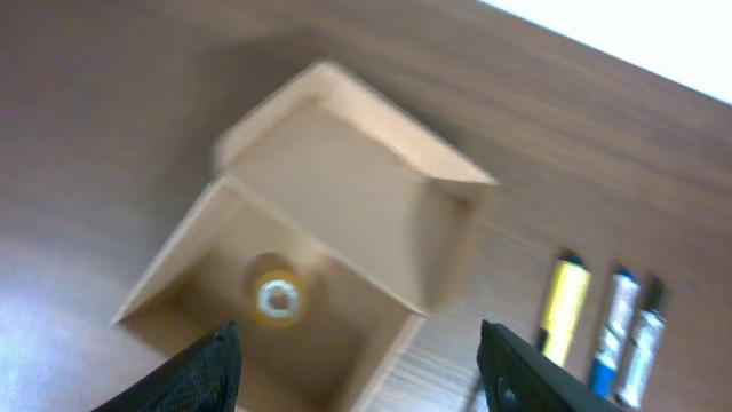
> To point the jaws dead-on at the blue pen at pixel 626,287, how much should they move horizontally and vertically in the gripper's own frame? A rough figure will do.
To center the blue pen at pixel 626,287 on the tool axis, the gripper moves 0.28 meters right and 0.17 meters down.
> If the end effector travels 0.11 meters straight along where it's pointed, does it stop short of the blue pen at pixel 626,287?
Yes
